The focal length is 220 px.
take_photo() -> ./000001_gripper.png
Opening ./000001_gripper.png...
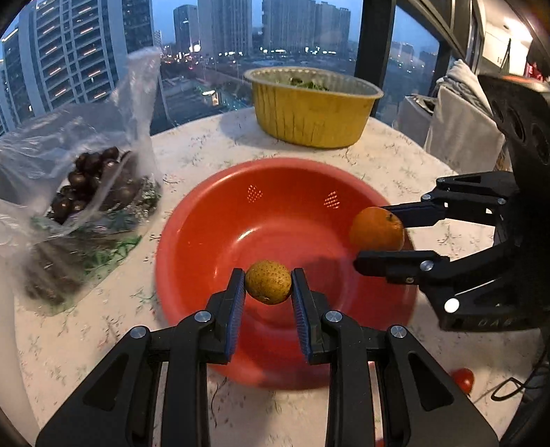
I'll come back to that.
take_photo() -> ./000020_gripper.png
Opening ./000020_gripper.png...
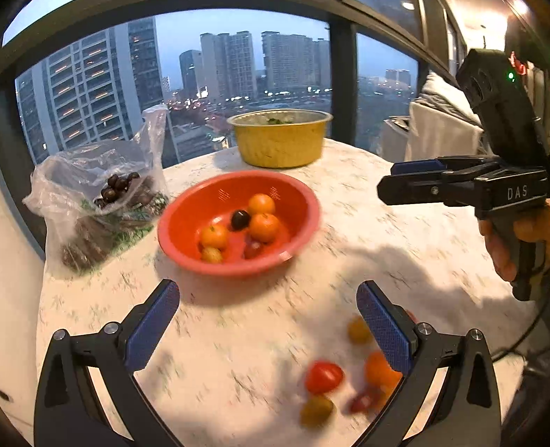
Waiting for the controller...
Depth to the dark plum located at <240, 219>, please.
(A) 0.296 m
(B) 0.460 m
(A)
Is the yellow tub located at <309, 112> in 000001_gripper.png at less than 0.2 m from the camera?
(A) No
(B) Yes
(A)
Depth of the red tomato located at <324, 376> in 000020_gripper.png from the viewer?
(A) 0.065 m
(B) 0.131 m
(B)
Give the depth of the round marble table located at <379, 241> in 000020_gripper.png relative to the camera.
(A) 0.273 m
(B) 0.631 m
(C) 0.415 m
(A)
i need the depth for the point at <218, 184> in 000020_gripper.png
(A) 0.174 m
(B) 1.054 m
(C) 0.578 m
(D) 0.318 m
(D)
